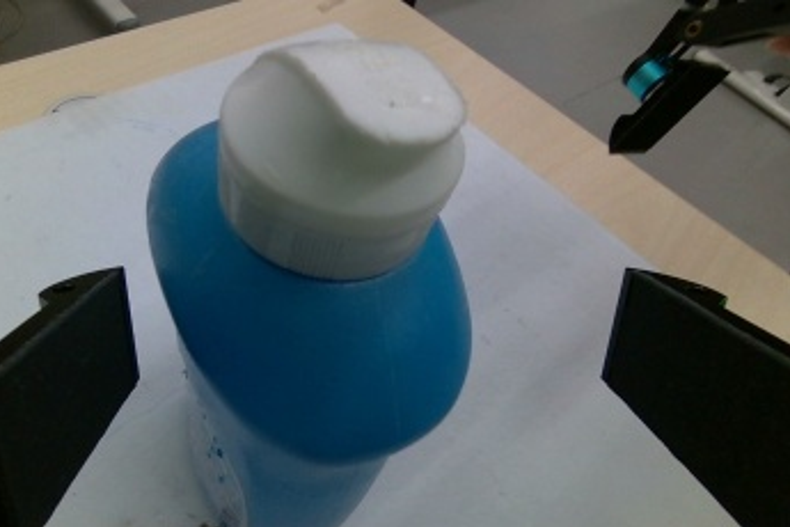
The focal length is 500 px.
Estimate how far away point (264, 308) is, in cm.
7.0
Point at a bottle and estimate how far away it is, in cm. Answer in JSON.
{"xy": [310, 271], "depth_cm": 6.6}
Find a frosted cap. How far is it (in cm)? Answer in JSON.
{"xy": [344, 113], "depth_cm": 5.1}
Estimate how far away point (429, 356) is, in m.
0.08
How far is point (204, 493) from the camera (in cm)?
20.7
